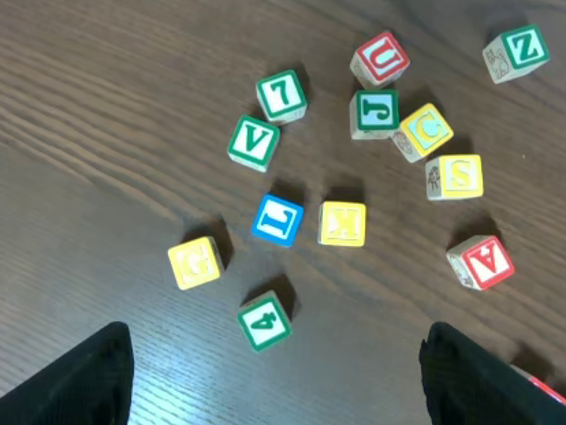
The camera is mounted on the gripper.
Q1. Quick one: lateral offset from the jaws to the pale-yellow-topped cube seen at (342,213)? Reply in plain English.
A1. Something like 4.9 cm right.

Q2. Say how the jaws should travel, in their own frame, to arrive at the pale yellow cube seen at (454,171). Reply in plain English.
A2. You'd move 12.9 cm right, 5.4 cm down and 22.0 cm forward.

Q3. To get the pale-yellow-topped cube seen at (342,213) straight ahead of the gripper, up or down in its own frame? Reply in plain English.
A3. Go down.

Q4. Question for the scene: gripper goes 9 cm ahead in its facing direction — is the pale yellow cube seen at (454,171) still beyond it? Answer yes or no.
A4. Yes.

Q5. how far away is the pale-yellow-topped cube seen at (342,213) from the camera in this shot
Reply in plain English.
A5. I'd say 31.2 cm.

